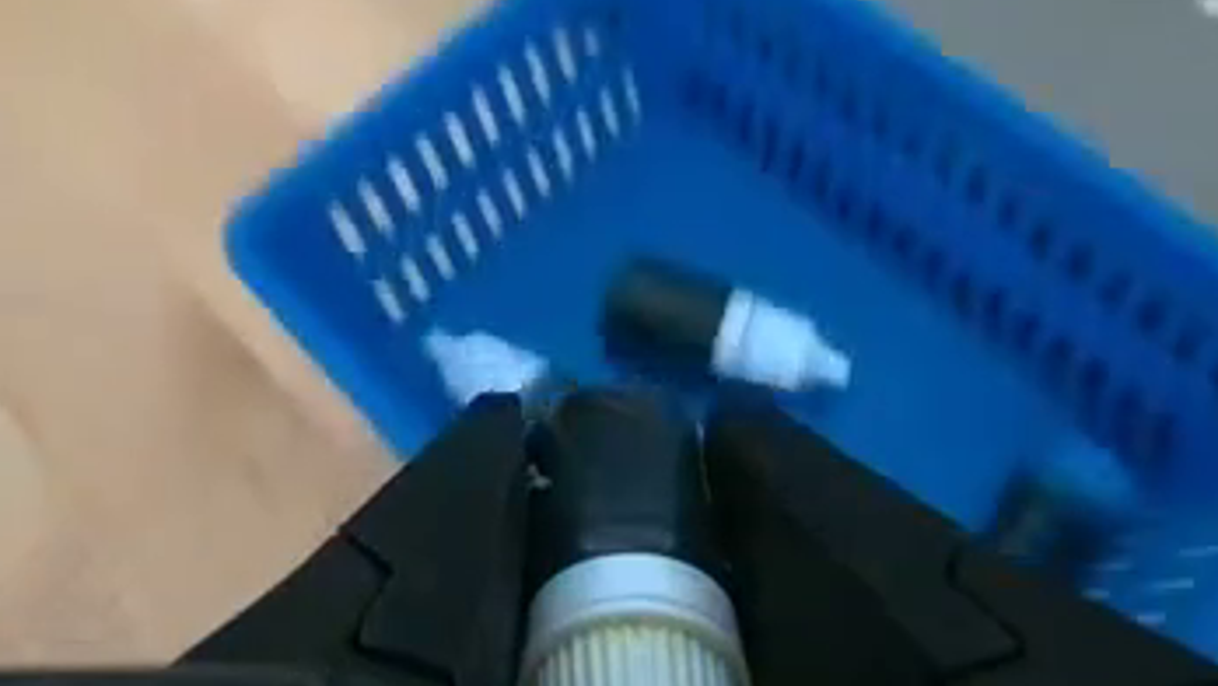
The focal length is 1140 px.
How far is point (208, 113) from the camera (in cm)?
27.7
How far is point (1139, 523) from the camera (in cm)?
19.0
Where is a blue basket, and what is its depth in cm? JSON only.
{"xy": [684, 110], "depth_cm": 25.0}
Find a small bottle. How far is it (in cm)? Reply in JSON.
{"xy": [691, 323], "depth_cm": 21.5}
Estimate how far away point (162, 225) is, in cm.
26.3
